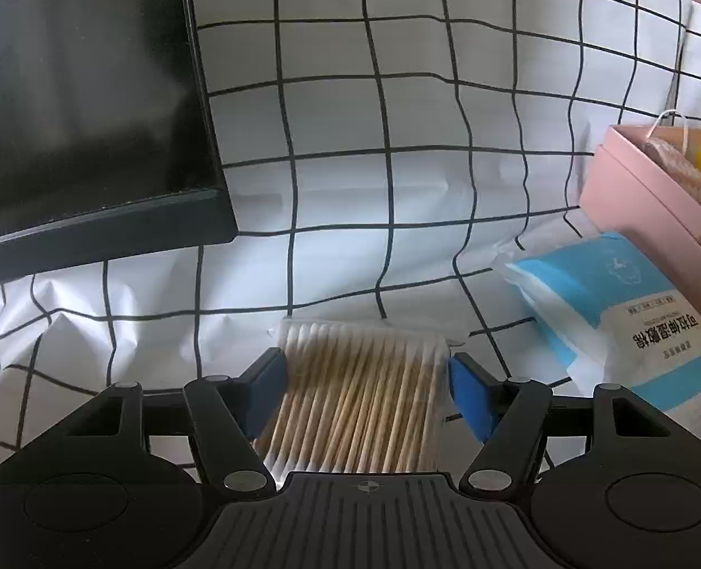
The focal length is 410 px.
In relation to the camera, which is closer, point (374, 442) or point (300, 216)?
point (374, 442)

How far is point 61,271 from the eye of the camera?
6.52 inches

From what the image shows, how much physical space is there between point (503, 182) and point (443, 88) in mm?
62

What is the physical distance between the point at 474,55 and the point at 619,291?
147mm

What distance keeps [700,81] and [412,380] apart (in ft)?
1.12

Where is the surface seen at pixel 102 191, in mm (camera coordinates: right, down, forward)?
(-72, -26, 102)

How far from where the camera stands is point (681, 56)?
0.691ft

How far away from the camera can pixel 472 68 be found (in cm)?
19.9

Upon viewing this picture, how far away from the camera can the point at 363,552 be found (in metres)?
0.05

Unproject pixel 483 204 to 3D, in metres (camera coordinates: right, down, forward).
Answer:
(0.071, -0.043, 0.212)

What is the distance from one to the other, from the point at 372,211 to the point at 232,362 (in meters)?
0.10

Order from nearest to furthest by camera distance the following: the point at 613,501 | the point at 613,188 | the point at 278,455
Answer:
the point at 613,501 < the point at 278,455 < the point at 613,188

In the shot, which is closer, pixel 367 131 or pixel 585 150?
pixel 367 131

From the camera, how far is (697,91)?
0.734ft

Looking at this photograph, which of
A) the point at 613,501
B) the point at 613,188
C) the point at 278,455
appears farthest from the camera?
the point at 613,188

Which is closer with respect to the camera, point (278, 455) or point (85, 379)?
point (278, 455)

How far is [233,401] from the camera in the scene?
0.10m

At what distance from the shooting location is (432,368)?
0.477 feet

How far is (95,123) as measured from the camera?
0.292 feet

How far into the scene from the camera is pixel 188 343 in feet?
0.61

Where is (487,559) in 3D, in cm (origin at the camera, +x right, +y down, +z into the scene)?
(1.8, 3.7, 4.4)

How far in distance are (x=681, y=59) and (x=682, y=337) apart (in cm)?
24.6

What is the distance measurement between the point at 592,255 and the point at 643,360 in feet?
0.19
